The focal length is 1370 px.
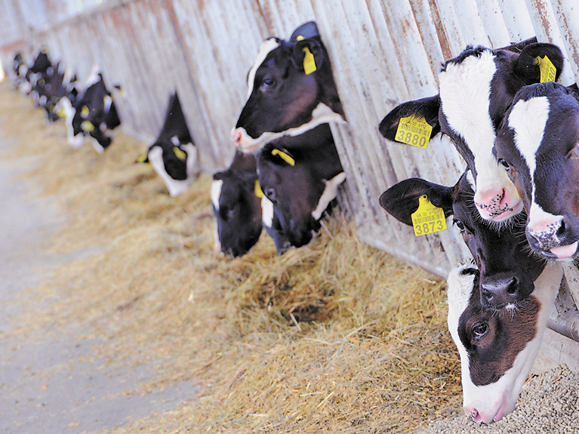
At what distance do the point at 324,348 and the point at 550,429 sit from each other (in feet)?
8.09

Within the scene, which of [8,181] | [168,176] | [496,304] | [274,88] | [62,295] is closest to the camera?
[496,304]

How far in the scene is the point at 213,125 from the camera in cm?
1387

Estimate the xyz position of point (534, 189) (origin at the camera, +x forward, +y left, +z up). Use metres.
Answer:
(3.63, -0.65, 0.07)

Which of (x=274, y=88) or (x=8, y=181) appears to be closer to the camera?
(x=274, y=88)

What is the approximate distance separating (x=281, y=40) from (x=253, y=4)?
74.6 inches

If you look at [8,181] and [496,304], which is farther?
[8,181]

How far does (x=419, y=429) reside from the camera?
17.8 ft

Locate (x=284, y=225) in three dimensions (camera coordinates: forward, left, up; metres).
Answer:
(9.46, 0.03, -0.06)

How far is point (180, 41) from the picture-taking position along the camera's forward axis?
45.5ft

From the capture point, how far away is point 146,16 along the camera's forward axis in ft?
51.3

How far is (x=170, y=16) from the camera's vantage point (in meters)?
13.8

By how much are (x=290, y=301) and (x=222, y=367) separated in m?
1.26

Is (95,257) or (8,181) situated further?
(8,181)

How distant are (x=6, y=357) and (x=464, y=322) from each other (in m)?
5.16

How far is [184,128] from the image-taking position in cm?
1577

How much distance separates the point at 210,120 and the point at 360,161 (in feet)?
18.4

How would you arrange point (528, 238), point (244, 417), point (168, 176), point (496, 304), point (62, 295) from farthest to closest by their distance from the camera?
point (168, 176), point (62, 295), point (244, 417), point (496, 304), point (528, 238)

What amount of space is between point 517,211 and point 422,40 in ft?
6.15

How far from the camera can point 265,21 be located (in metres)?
9.50

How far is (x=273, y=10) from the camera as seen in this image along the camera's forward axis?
899 cm

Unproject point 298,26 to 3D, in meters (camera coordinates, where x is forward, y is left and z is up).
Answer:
(8.36, -0.06, 1.17)

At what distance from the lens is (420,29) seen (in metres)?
5.89
